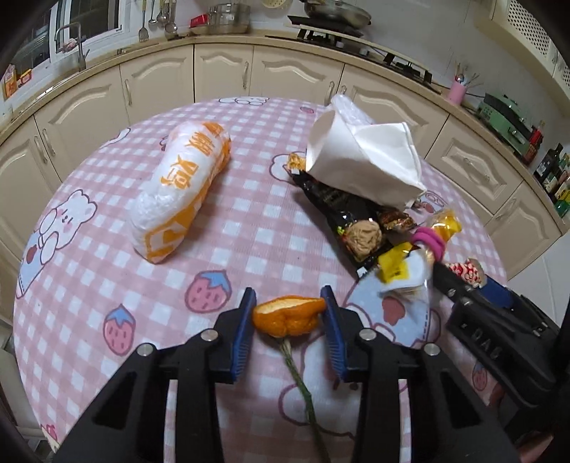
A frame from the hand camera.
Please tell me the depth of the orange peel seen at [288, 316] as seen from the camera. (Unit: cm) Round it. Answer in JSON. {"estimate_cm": 10}
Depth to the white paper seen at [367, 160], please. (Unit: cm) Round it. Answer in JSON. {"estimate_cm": 13}
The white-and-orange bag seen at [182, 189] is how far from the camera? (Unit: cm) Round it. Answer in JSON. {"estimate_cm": 11}
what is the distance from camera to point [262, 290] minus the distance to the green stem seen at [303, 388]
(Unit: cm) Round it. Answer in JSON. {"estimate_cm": 3}
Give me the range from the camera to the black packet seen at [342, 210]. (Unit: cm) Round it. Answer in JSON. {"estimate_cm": 16}
